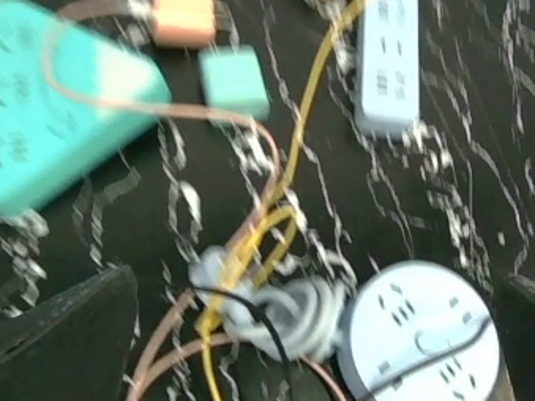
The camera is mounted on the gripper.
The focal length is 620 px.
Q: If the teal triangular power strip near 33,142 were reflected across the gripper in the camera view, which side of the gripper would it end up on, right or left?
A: Right.
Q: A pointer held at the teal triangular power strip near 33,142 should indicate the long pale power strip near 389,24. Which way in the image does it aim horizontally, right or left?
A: Right.
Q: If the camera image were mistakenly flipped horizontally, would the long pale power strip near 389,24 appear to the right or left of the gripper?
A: Left.
